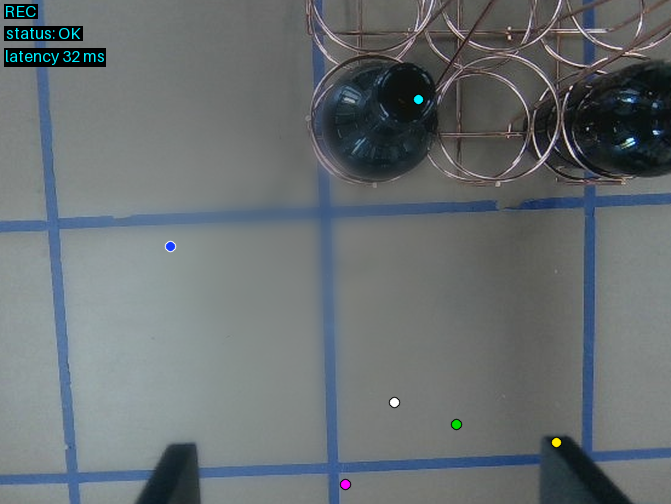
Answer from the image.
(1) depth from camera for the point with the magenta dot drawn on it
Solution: roughly 0.530 m
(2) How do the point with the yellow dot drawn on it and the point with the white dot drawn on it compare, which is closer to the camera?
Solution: the point with the yellow dot drawn on it
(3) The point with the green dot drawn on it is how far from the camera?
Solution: roughly 0.525 m
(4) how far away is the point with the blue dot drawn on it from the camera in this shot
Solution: roughly 0.502 m
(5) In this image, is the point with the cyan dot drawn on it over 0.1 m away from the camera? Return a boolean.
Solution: true
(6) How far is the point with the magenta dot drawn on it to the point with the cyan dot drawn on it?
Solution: roughly 0.406 m
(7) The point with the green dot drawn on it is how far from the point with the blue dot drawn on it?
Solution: roughly 0.310 m
